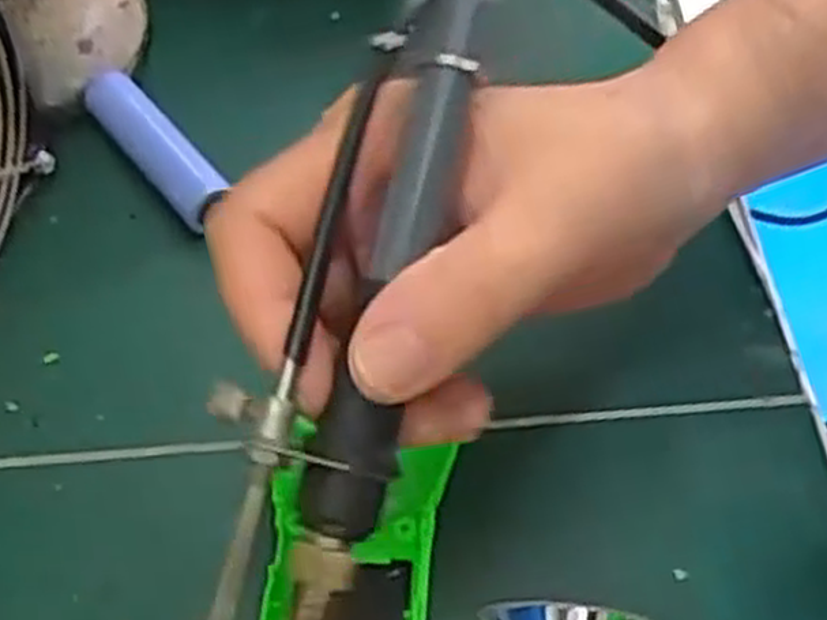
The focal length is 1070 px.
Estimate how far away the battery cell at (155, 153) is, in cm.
35.1
